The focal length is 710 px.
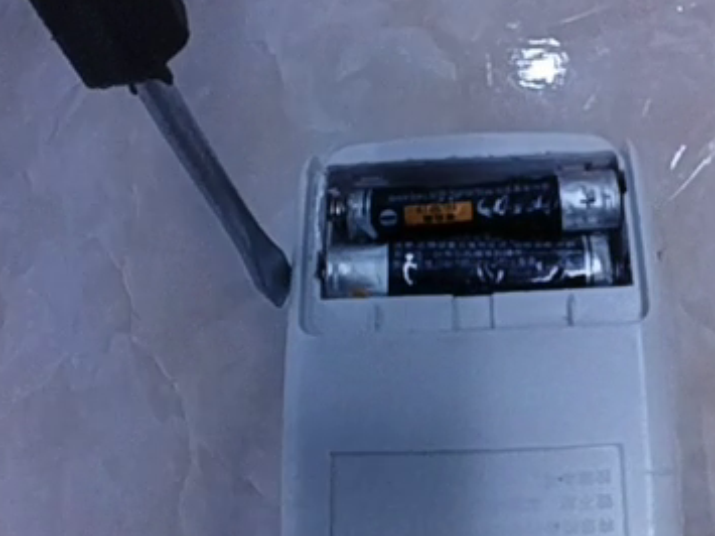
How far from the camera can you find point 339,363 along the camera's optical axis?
0.321 ft

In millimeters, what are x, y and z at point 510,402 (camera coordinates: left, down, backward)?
(-20, 18, -90)

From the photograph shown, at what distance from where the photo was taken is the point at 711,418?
98 mm

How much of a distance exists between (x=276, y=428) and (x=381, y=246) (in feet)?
0.15

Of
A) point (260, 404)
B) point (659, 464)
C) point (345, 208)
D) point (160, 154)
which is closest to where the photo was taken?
point (659, 464)

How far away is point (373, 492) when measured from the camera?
8.9 centimetres

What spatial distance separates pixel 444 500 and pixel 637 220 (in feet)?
0.16

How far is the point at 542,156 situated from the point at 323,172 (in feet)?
0.11

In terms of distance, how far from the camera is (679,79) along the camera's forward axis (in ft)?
0.37

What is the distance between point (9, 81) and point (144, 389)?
0.384ft

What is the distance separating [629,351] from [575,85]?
54mm

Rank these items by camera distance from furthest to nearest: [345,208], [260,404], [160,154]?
[160,154], [260,404], [345,208]

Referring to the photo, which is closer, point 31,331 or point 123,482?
point 123,482

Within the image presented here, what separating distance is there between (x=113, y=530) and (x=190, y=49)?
11.2cm

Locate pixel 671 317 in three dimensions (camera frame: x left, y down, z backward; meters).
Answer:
(-0.049, 0.008, -0.105)

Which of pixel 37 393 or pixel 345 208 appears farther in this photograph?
pixel 37 393

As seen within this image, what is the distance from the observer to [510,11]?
0.13 metres

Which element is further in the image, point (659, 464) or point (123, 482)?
point (123, 482)

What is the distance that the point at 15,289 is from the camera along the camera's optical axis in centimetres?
17.5

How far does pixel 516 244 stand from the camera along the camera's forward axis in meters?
0.10

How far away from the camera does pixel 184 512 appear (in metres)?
0.14

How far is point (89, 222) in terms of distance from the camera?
0.547ft

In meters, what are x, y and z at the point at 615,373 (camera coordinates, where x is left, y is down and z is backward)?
(-0.034, 0.014, -0.088)
